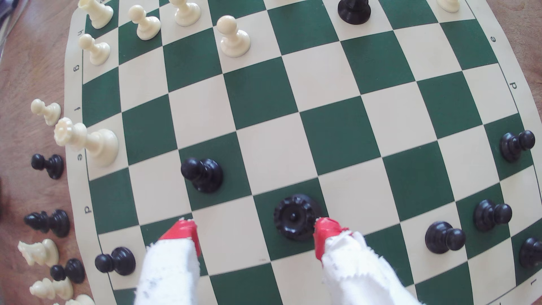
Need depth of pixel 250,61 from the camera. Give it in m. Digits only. 0.204
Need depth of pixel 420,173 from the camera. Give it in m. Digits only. 0.184
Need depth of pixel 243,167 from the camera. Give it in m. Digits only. 0.193
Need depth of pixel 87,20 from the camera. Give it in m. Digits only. 0.228
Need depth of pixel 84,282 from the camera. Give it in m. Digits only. 0.192
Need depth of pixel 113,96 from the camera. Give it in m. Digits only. 0.210
